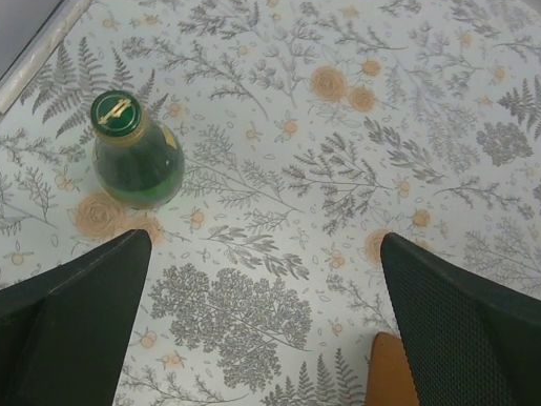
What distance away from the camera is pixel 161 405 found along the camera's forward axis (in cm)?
36.8

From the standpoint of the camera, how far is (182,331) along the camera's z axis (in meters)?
0.38

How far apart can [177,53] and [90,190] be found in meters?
0.16

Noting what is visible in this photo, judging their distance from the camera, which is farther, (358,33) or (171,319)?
(358,33)

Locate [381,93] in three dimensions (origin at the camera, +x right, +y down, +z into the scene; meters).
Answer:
(0.122, -0.121, 0.450)

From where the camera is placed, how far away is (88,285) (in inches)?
4.03

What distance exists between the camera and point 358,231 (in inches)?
16.77

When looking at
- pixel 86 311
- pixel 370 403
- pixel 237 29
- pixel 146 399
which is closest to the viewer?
pixel 86 311

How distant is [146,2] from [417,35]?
30.1 centimetres

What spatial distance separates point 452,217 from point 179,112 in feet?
1.02

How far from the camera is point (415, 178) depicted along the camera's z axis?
44.7 centimetres

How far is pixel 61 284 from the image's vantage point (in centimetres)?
9.3

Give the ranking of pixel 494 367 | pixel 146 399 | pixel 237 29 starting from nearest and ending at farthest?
pixel 494 367 → pixel 146 399 → pixel 237 29

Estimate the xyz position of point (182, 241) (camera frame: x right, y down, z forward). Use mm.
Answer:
(-83, 36, 387)

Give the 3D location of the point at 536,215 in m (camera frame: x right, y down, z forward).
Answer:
(0.307, 0.014, 0.474)

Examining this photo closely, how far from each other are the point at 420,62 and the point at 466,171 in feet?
0.44

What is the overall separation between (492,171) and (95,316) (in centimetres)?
47.4

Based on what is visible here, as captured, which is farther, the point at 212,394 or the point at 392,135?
the point at 392,135

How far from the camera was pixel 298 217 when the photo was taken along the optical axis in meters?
0.41

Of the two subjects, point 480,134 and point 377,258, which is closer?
point 377,258

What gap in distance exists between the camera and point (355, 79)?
44.5cm

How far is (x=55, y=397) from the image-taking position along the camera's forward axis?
0.288 ft
